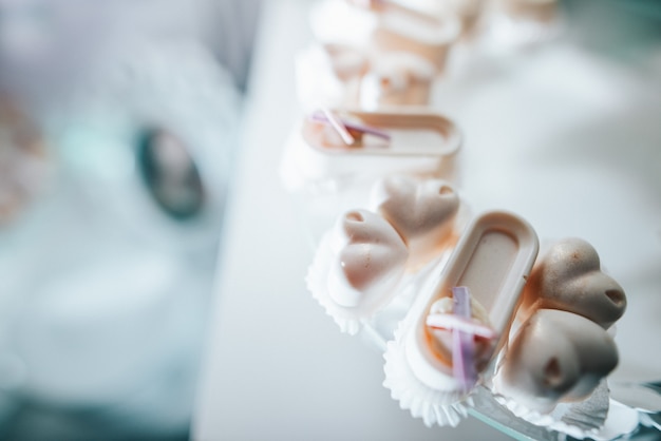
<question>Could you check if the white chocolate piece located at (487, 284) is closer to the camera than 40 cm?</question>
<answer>Yes.</answer>
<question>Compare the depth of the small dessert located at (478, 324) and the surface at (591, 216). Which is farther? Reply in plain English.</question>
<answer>That would be the surface at (591, 216).</answer>
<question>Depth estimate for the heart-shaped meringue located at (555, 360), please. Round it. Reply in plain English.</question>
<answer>28 cm or so.</answer>
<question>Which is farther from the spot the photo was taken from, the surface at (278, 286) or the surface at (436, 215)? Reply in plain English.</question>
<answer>The surface at (278, 286) is more distant.</answer>
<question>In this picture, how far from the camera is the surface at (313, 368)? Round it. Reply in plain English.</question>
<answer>Estimated at 35 cm.</answer>
